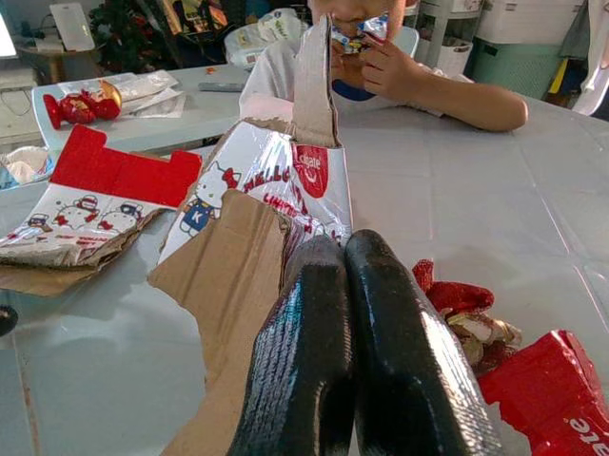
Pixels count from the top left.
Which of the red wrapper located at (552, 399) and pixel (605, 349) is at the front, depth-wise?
It looks like the red wrapper located at (552, 399) is nearer.

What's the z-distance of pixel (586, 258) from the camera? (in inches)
Depth: 12.2in.

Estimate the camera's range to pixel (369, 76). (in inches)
It's roughly 20.6in from the lens.

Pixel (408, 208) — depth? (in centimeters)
Pixel (408, 208) sits about 34.5cm away.

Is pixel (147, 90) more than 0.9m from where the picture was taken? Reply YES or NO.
YES

